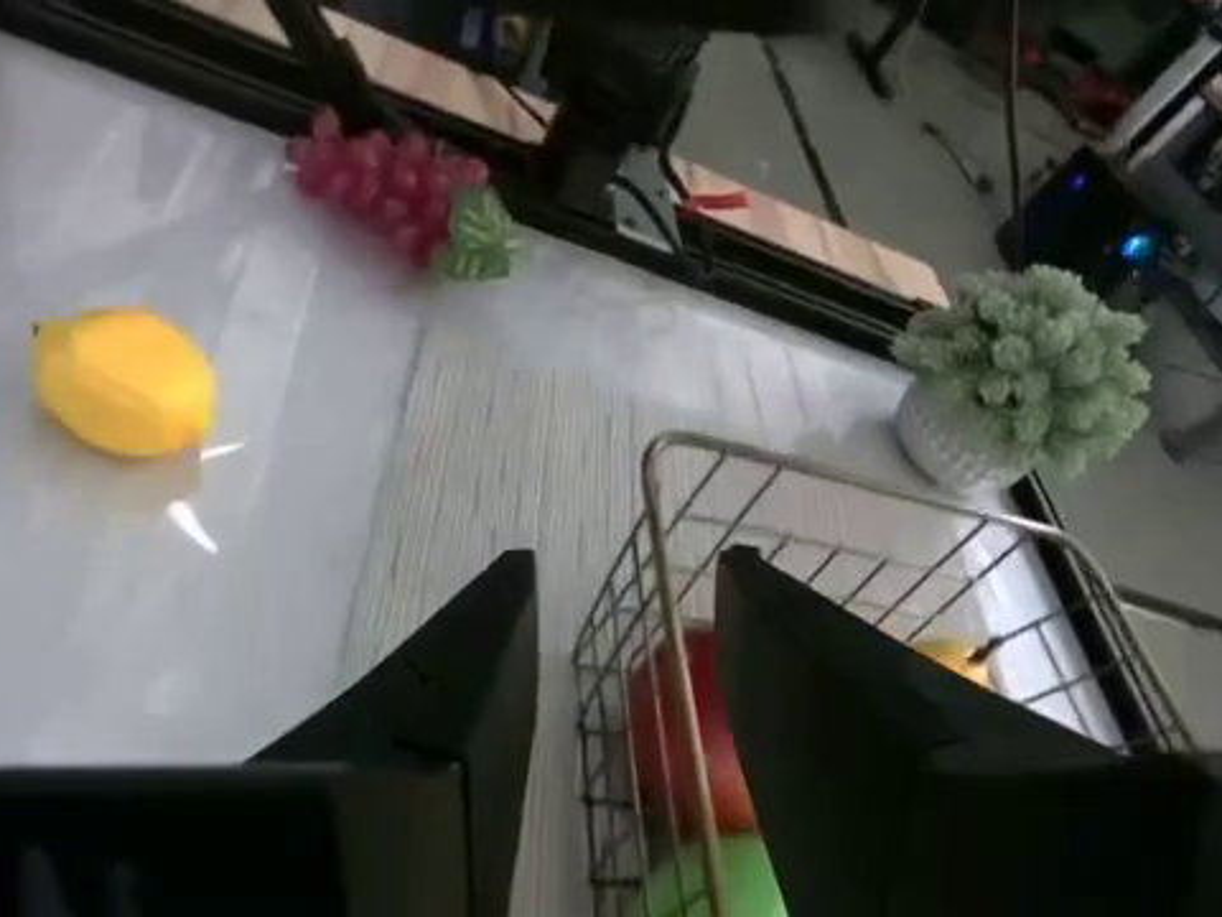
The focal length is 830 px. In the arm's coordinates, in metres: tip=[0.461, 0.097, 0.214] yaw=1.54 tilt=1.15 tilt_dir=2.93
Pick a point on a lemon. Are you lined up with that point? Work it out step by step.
Lemon: pixel (120, 368)
Where the gripper would land if lowered straight down: below the image
Gap right in the image ≈ -0.120 m
Gap up in the image ≈ 0.166 m
Image right, in the arm's axes = (cos(yaw), sin(yaw)) = (cos(1.54), sin(1.54)) = (0.031, 1.000)
Image up, in the arm's axes = (-sin(yaw), cos(yaw)) = (-1.000, 0.031)
Move = gap right × image right + gap up × image up = -0.120 × (0.031, 1.000) + 0.166 × (-1.000, 0.031) = (-0.170, -0.115) m
Target = tip + move = (0.461, 0.097) + (-0.170, -0.115) = (0.291, -0.018) m
Length of the move = √((-0.170)² + (-0.115)²) = 0.205 m
Lined up (within 0.02 m)? 0.205 ≥ 0.02, so no
